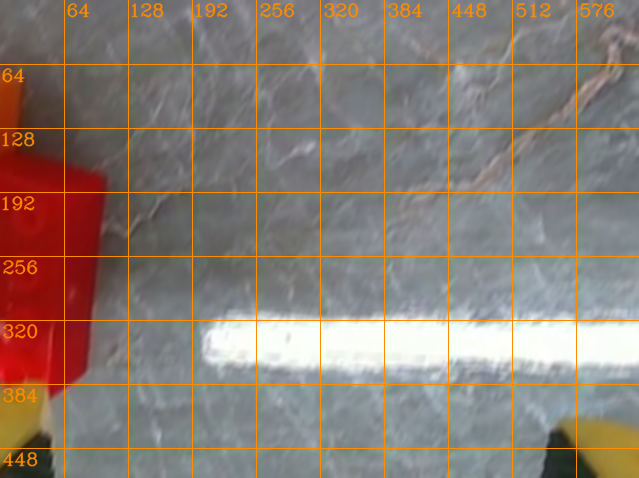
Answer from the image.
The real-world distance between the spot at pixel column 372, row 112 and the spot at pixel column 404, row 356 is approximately 6.2 cm.
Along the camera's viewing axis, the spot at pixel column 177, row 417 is 26.1 cm out.
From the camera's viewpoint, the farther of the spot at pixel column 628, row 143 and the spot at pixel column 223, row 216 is the spot at pixel column 223, row 216.
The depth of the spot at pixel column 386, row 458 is 23.9 cm.
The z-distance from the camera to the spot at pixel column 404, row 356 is 22.8 cm.
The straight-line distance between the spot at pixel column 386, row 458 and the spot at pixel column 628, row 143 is 10.3 cm.
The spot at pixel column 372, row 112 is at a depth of 21.1 cm.
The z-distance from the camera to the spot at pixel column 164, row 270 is 24.8 cm.
